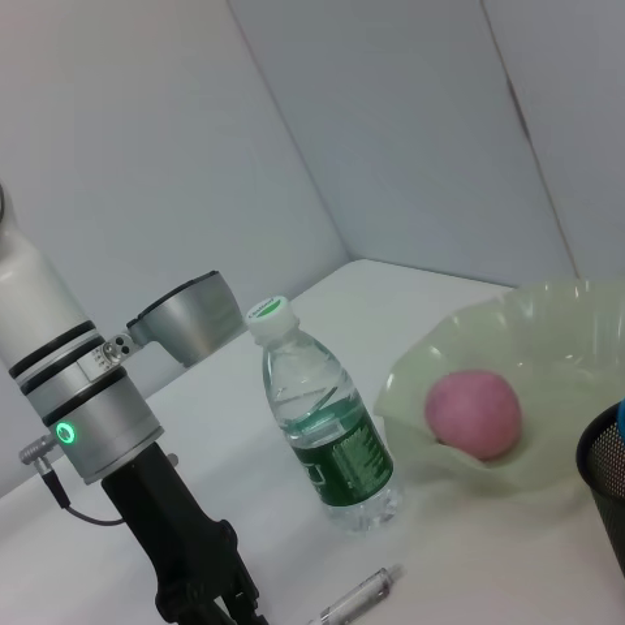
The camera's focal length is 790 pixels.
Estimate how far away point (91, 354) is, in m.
0.45
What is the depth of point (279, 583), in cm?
55.9
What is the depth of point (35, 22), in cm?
83.7
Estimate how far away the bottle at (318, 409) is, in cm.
56.7
